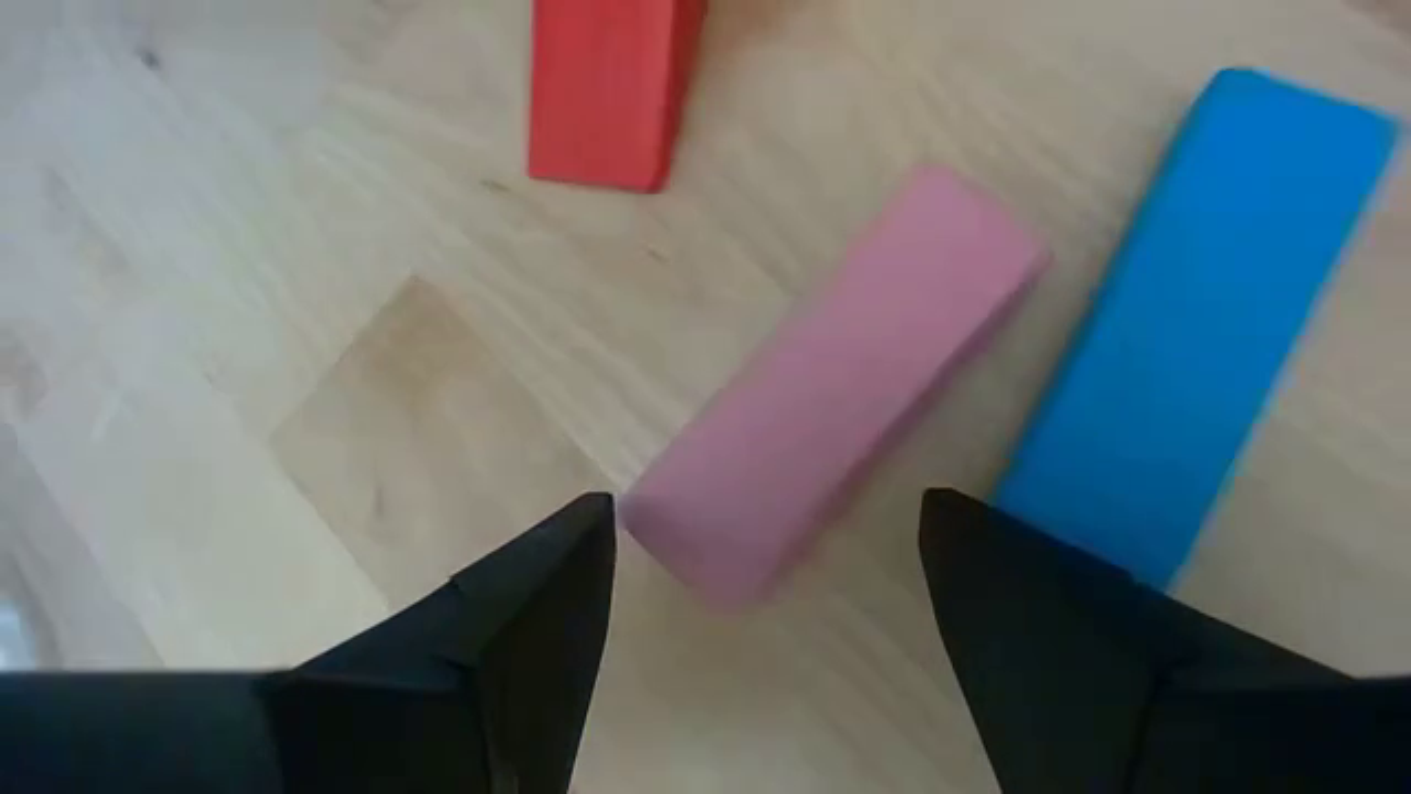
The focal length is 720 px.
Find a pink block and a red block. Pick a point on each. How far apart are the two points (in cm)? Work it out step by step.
Pink block: at (838, 409), depth ≈ 11.4 cm
Red block: at (614, 89), depth ≈ 13.3 cm
Offset in the image plane ≈ 7.1 cm
Depth offset = 13.3 − 11.4 = 1.9 cm
Straight-line distance = √(offset in the image plane² + depth offset²) = √(7.1² + 1.9²) = 7.3 cm
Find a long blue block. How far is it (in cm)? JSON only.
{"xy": [1193, 331], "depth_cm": 10.0}
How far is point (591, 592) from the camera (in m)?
0.088
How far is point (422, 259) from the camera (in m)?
0.145
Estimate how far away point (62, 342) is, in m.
0.164
